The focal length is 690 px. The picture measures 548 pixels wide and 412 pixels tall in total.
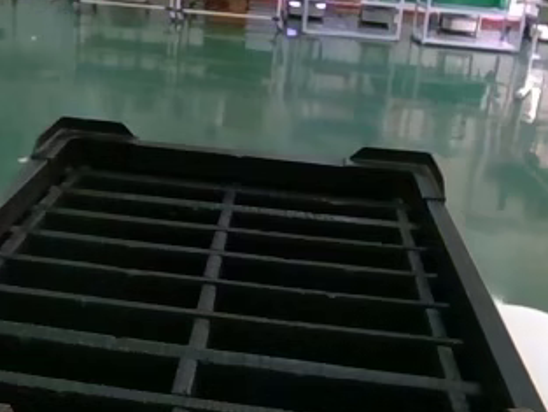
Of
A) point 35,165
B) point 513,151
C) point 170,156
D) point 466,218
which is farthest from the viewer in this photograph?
point 513,151

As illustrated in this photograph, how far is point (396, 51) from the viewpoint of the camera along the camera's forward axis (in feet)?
21.542

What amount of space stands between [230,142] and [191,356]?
10.394ft

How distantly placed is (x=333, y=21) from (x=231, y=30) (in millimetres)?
1071

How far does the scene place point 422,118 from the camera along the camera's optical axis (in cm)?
437.8

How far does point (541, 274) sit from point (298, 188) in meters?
2.118

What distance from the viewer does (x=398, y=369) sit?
426mm

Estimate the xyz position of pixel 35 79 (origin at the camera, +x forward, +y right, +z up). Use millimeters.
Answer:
(4367, -1573, 828)

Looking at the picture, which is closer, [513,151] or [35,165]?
[35,165]

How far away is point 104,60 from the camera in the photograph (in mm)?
5071

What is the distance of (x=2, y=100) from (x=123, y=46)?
78.28 inches

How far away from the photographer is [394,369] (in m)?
0.426

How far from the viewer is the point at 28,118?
11.693 feet

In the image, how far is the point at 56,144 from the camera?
572mm

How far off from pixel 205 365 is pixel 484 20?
23.436 ft

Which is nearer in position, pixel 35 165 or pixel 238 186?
pixel 35 165

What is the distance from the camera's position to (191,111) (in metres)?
3.995

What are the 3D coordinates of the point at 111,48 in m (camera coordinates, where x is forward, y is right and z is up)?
(5.506, -1.348, 1.302)

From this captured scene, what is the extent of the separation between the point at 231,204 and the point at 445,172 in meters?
2.978

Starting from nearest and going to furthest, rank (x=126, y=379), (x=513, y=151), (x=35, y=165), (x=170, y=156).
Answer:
(x=126, y=379) < (x=35, y=165) < (x=170, y=156) < (x=513, y=151)

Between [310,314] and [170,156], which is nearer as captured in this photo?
[310,314]

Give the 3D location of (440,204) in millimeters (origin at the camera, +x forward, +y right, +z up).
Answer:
(569, 133, 3)

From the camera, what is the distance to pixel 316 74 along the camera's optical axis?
5.268m
